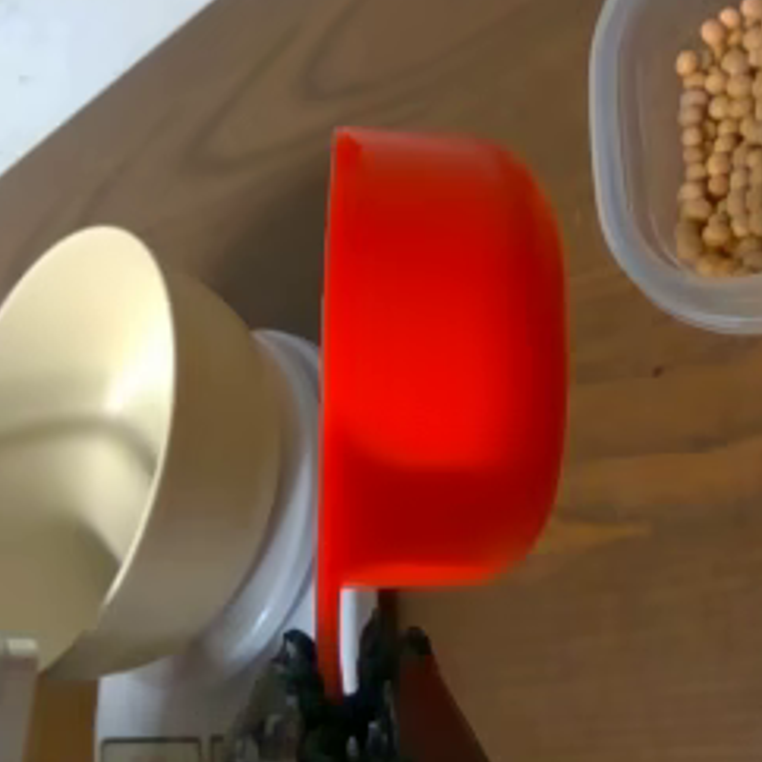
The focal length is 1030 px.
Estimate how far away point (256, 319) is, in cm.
46.6
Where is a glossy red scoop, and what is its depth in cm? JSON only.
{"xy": [445, 335], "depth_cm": 9.0}
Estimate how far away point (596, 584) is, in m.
0.301
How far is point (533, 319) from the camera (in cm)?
9.3
